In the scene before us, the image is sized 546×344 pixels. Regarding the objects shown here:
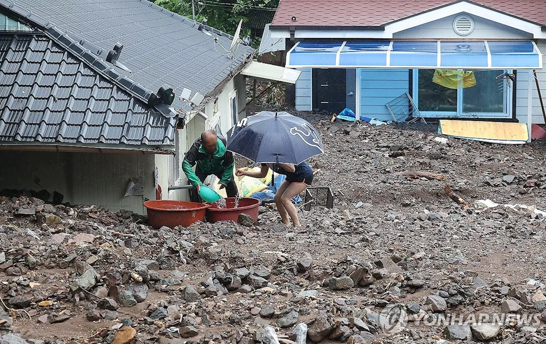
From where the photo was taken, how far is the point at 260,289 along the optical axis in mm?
11859

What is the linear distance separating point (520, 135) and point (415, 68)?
386 centimetres

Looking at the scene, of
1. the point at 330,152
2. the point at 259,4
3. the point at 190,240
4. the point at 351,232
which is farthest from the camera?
the point at 259,4

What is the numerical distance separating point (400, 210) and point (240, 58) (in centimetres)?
946

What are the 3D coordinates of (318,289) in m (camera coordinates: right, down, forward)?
(0.42, 1.07, 12.16)

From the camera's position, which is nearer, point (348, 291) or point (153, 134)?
point (348, 291)

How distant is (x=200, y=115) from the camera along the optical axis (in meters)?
23.8

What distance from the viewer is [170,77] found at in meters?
22.3

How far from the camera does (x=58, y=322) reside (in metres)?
9.96

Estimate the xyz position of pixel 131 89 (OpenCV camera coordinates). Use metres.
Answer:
(-1.91, -1.11, 18.08)

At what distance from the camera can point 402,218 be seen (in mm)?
21373

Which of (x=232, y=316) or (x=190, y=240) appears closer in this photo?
(x=232, y=316)

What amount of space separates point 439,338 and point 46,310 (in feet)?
9.86

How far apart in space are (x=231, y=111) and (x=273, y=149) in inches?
628

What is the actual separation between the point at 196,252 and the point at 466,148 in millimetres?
22739

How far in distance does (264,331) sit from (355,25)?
31681 millimetres

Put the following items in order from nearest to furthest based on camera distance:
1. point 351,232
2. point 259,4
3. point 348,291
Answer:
point 348,291, point 351,232, point 259,4

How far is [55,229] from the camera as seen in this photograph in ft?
48.2

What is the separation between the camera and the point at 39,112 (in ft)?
57.6

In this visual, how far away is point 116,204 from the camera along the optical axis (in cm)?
1869

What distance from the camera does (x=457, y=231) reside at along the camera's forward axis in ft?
62.6

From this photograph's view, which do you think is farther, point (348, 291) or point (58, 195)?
point (58, 195)

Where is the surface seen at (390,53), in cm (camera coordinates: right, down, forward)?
(337, -339, 3828)
